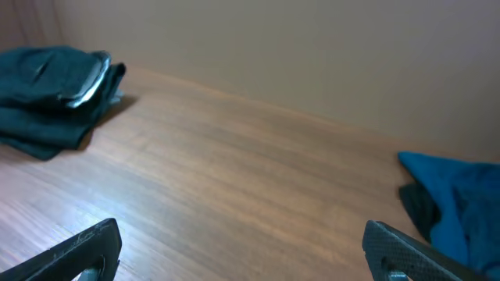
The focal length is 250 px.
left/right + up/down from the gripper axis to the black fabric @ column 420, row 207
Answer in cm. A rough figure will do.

27 cm to the right, 19 cm down

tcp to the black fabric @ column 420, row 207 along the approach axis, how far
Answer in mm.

243 mm

